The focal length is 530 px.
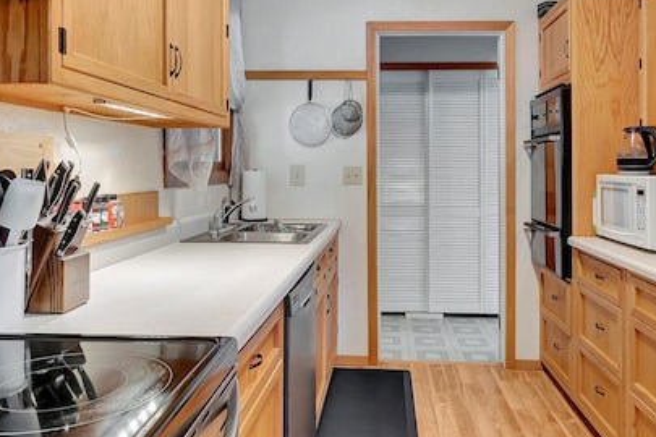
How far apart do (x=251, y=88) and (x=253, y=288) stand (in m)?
2.05

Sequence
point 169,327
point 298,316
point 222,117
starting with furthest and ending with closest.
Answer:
1. point 222,117
2. point 298,316
3. point 169,327

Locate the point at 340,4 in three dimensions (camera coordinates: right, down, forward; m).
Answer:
(0.08, -1.30, 3.11)

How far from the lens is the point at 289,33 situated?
10.4ft

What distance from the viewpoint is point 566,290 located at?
2643 mm

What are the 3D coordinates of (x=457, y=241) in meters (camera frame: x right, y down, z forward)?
(1.05, 0.18, 4.21)

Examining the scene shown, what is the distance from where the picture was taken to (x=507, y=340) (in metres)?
3.16

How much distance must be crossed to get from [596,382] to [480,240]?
197 cm

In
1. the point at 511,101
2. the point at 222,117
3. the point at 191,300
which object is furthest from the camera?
the point at 511,101

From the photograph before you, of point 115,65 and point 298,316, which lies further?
point 298,316

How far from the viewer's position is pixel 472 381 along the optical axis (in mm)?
3014

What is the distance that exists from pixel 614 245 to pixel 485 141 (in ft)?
6.45

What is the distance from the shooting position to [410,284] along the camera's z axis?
14.1ft

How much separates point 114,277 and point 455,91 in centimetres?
317

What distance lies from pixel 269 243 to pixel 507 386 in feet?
5.35

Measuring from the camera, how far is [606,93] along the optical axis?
8.01 feet

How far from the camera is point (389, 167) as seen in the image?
4229 mm

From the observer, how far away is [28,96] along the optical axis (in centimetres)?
129

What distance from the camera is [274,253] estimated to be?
200 centimetres

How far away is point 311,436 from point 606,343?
126 cm

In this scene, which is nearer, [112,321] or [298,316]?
[112,321]

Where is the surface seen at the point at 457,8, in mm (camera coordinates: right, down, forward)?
(778, -1258, 3031)

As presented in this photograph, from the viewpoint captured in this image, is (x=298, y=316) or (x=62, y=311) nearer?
(x=62, y=311)
